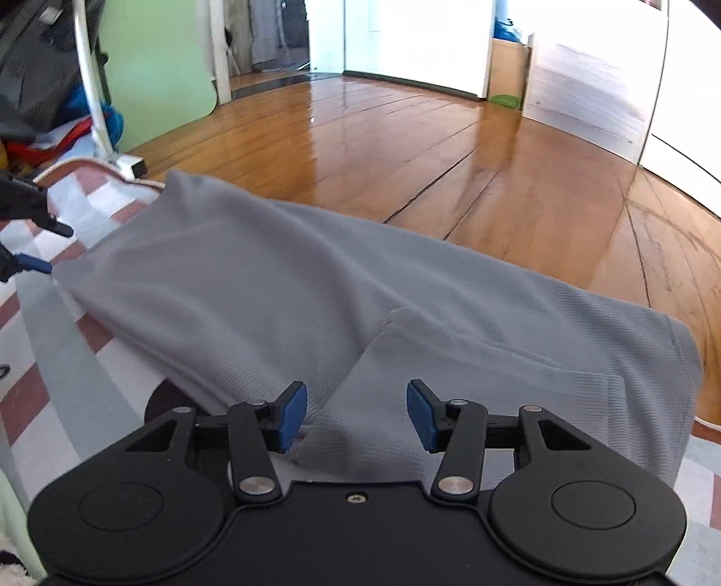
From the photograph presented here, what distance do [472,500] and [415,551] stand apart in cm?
1.7

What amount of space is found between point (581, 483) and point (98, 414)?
28.2cm

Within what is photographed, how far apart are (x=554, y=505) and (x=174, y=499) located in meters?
0.069

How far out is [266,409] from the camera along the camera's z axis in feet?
0.327

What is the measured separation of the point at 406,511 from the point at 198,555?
36 millimetres

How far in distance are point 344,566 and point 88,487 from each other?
0.052m

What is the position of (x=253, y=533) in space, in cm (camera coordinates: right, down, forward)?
(-1.6, 3.7, 4.5)

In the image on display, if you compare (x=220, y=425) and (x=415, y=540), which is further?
(x=220, y=425)

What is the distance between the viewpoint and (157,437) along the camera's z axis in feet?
0.246

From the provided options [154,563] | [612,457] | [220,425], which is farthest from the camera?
[220,425]

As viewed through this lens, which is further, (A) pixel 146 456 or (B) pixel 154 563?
(A) pixel 146 456

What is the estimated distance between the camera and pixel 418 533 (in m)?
0.045

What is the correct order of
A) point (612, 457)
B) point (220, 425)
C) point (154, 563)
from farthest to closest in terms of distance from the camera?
point (220, 425)
point (612, 457)
point (154, 563)

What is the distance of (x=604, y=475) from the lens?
4.9 cm

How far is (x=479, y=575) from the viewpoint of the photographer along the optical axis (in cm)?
3.5

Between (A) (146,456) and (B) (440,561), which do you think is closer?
(B) (440,561)

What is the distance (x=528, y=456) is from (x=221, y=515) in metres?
0.066

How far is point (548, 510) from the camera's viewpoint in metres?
0.044

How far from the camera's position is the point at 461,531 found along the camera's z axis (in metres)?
0.045

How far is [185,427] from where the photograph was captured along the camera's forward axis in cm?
7.8

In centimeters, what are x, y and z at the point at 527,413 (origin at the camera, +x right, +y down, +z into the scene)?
(5.0, 2.9, 8.4)

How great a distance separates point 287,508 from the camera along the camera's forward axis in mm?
52

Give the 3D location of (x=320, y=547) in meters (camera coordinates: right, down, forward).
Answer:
(-0.005, 0.037, 0.043)
